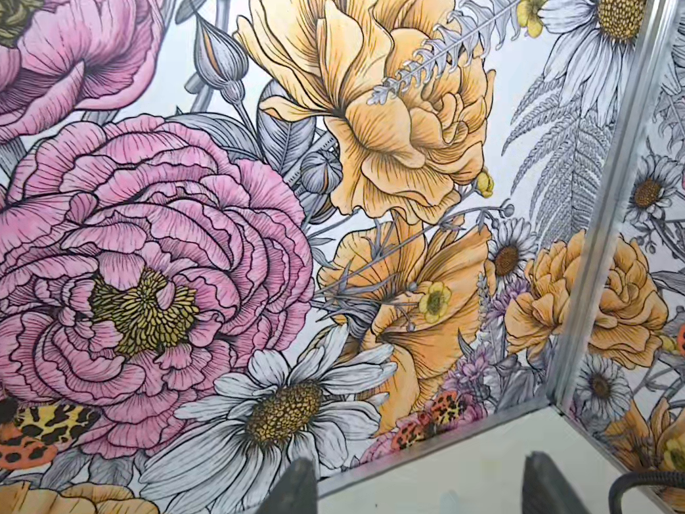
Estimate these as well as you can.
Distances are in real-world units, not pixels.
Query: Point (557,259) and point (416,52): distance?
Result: 45.2 cm
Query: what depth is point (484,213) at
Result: 64.7 cm
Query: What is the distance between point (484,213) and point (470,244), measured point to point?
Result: 5.0 cm
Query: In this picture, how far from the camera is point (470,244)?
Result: 65.9 cm
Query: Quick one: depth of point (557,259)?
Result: 75.3 cm
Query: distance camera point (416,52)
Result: 51.6 cm
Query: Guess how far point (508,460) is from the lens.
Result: 72.8 cm
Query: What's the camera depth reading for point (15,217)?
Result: 44.7 cm
